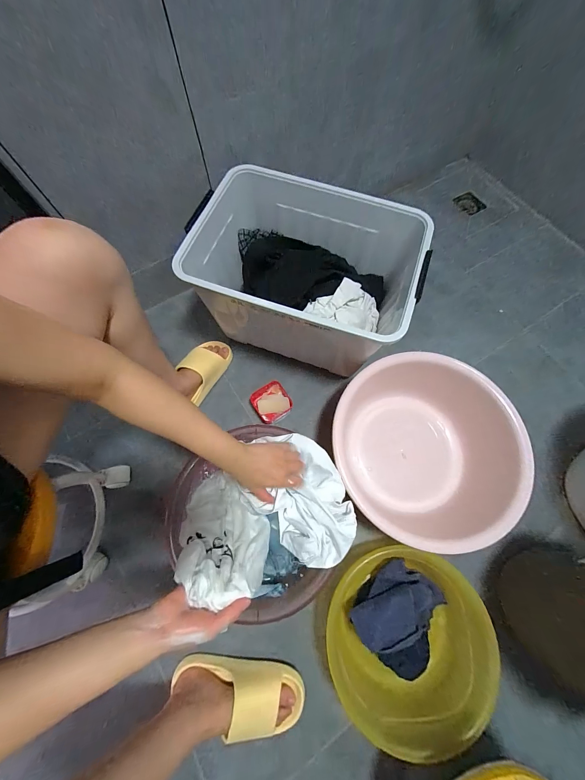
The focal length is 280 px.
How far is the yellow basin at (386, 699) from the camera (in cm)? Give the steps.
Opposite edges: (412, 548), (414, 764)
Actual size ~ 41.3 cm
Size in the image = sqrt((414 - 412)**2 + (764 - 548)**2) = 216 px
Depth = focal length * actual size / size in the image = 280 * 41.3 / 216 = 53.5 cm
